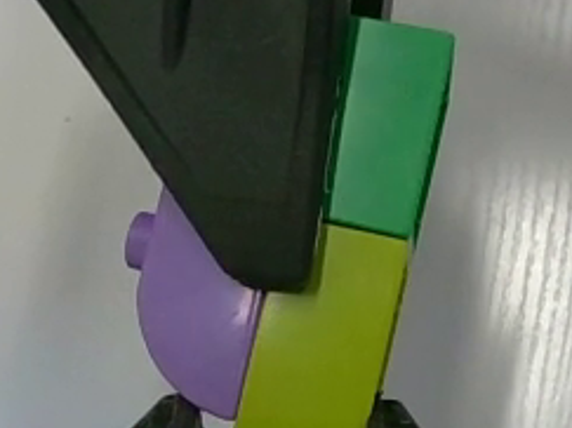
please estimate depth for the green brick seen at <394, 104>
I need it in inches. roughly 5.1 in
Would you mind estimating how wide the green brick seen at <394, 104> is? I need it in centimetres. roughly 1.4 cm
